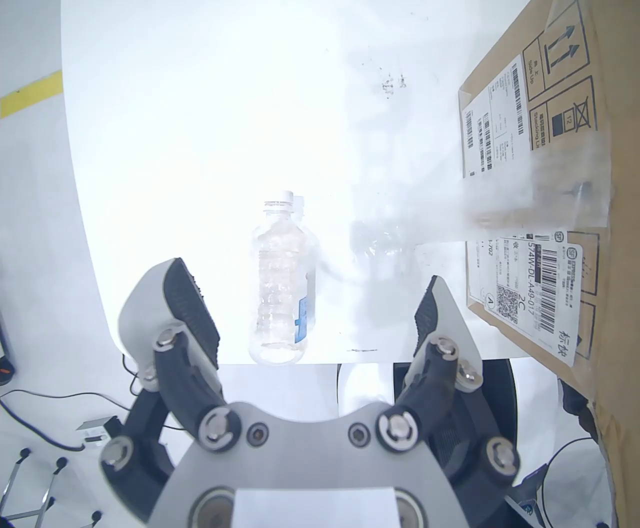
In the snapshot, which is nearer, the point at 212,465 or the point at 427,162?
the point at 212,465

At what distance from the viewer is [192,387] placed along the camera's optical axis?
0.067 m

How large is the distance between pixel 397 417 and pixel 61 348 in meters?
1.649

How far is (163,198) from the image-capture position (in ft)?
0.956

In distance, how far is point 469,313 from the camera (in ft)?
0.916

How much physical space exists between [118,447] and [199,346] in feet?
0.116

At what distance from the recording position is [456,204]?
25.9 cm

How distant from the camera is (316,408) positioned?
1020mm

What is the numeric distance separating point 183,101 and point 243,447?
0.345 metres

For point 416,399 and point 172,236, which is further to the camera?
point 172,236

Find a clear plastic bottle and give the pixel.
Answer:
[279,286]

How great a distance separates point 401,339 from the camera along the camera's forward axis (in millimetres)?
294

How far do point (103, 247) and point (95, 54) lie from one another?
0.812 feet

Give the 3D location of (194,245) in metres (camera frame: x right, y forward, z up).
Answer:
(-0.146, 0.298, 0.027)

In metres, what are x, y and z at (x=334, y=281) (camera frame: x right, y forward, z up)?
(0.030, 0.290, -0.017)

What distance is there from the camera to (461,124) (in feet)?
0.802

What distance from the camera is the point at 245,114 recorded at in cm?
26.4

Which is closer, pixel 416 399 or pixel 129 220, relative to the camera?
pixel 416 399
